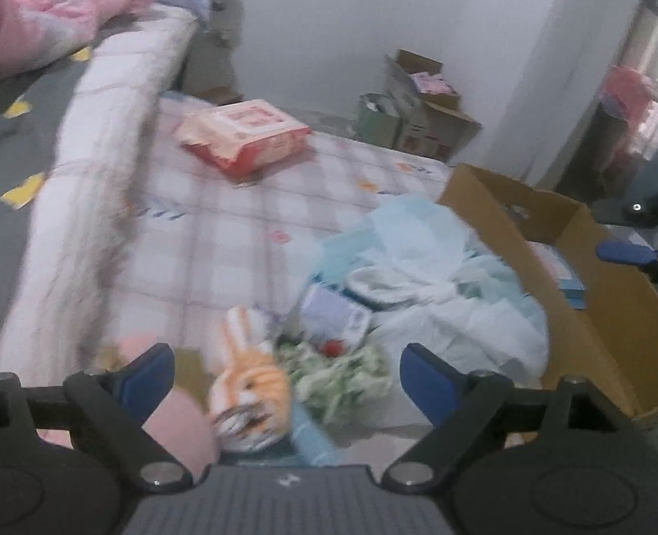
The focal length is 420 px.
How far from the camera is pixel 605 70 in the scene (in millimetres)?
1280

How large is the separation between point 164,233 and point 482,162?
1624 mm

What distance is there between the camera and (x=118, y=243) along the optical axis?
34.7 cm

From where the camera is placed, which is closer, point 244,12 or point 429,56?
point 244,12

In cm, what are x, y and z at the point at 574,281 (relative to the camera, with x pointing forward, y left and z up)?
(56.8, -37.9, -2.4)

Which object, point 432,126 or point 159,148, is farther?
point 432,126

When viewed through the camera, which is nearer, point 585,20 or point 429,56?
point 585,20

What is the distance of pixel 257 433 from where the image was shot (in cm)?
24.2

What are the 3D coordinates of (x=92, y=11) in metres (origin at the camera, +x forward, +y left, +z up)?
(0.674, 0.496, 0.551)

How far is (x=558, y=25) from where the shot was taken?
4.191 feet

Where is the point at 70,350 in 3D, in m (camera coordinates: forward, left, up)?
(0.237, 0.169, -0.057)

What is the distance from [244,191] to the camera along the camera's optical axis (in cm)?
50.2

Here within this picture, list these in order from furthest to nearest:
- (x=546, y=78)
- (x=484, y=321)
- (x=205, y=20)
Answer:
(x=546, y=78)
(x=205, y=20)
(x=484, y=321)

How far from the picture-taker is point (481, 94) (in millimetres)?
1681

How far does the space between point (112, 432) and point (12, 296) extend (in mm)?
221

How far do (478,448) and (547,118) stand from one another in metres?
1.87

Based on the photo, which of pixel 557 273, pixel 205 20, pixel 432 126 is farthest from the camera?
pixel 432 126

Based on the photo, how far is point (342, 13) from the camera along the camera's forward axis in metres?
1.70

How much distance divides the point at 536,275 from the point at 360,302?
17.4 cm

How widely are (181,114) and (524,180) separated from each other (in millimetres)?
1603

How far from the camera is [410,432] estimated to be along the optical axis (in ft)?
1.07

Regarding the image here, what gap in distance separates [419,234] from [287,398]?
7.32 inches

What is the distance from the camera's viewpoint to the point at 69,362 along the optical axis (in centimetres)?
23.1
